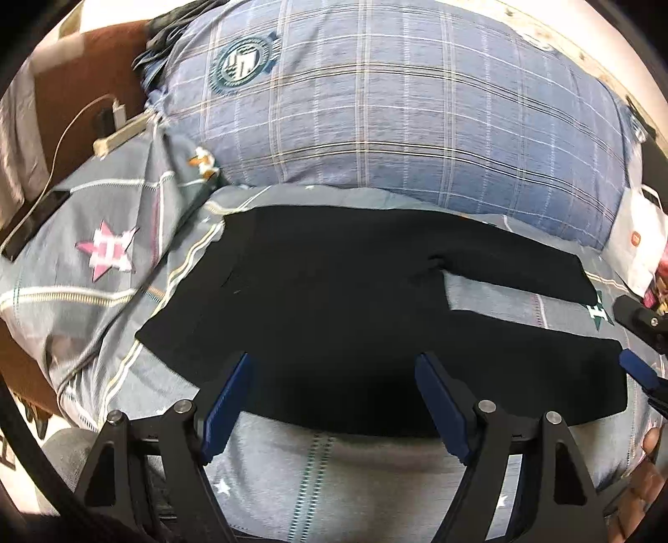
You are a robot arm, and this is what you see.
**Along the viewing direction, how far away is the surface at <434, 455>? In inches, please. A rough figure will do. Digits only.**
6

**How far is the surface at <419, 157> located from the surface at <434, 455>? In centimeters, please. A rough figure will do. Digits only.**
44

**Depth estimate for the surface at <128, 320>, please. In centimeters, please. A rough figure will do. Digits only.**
24

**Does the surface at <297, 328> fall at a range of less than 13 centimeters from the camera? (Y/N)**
N

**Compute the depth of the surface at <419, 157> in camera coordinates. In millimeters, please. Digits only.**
399

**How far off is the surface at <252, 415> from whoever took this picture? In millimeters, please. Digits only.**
182

